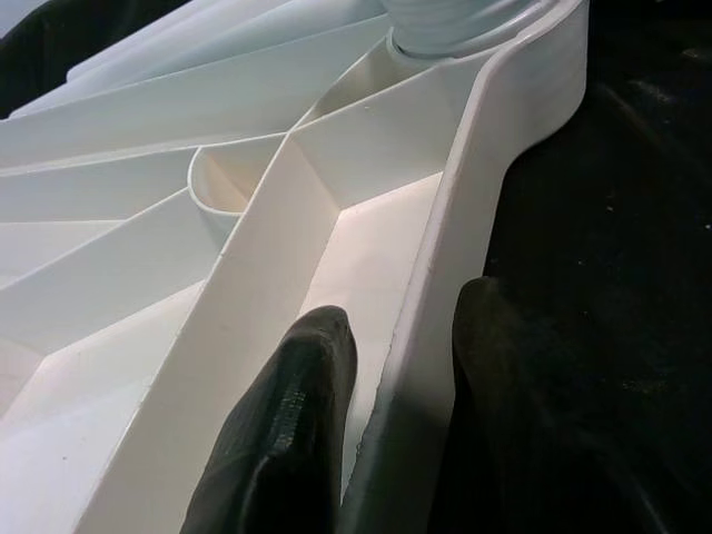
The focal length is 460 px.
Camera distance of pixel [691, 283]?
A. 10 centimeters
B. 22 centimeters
A.
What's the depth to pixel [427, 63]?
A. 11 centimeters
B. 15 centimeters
B.
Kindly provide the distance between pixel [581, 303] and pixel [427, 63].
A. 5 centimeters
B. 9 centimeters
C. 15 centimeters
B.
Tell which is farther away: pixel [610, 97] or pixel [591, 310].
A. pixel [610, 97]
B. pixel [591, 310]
A.
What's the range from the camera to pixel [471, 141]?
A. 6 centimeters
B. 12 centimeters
B.
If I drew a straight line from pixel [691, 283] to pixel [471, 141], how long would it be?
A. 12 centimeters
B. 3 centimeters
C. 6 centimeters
C.
